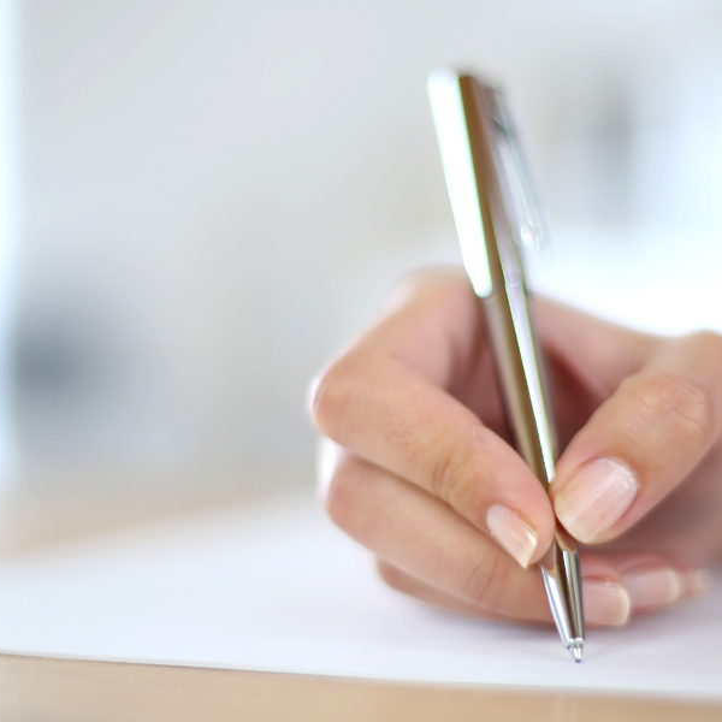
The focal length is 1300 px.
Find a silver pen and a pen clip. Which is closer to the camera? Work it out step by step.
Silver pen: pixel (507, 295), depth ≈ 26.8 cm
Pen clip: pixel (518, 182), depth ≈ 30.8 cm
Comparison: 26.8 < 30.8
Answer: silver pen
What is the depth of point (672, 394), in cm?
25.4
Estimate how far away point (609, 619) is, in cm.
24.7
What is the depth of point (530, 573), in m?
0.245
